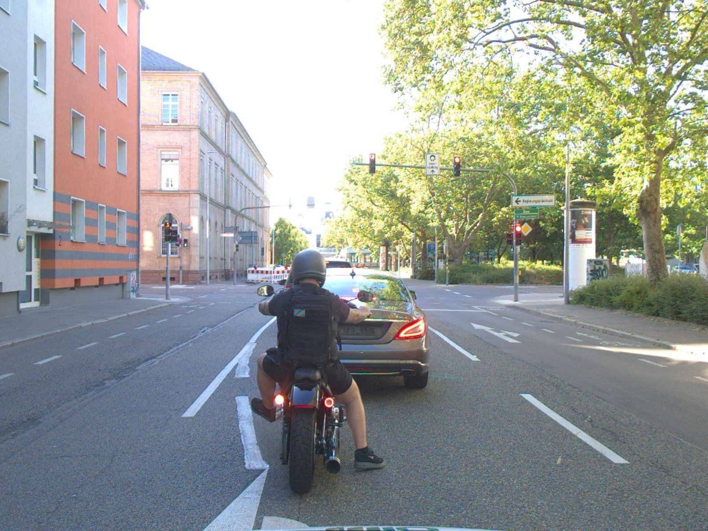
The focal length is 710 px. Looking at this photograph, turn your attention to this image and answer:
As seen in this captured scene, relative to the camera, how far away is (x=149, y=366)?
35.8 ft

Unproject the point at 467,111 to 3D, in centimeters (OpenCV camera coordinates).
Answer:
(382, -494, 2404)

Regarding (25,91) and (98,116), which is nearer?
(25,91)

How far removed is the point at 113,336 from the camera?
15359 millimetres

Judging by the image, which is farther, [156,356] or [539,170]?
[539,170]

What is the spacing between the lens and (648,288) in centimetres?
2081

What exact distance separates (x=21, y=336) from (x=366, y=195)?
66181 millimetres

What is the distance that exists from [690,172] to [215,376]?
17.9m

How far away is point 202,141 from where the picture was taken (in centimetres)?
4931

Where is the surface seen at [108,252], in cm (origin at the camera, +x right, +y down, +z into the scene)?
(-927, -45, 2689)

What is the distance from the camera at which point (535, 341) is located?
14727 mm

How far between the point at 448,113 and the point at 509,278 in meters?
30.2

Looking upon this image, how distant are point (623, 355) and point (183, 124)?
1586 inches

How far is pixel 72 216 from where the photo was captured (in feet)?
79.4

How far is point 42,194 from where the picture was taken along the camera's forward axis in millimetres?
20825

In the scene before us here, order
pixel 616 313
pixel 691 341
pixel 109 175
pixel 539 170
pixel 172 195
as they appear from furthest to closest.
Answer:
1. pixel 539 170
2. pixel 172 195
3. pixel 109 175
4. pixel 616 313
5. pixel 691 341

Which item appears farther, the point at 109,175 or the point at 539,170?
the point at 539,170

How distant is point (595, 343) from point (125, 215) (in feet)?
68.2

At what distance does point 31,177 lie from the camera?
2002cm

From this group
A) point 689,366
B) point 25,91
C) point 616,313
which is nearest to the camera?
point 689,366

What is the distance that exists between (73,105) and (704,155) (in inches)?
800

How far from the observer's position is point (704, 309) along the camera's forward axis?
1722 centimetres

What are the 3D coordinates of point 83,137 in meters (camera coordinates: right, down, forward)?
(-9.25, -4.17, 24.29)
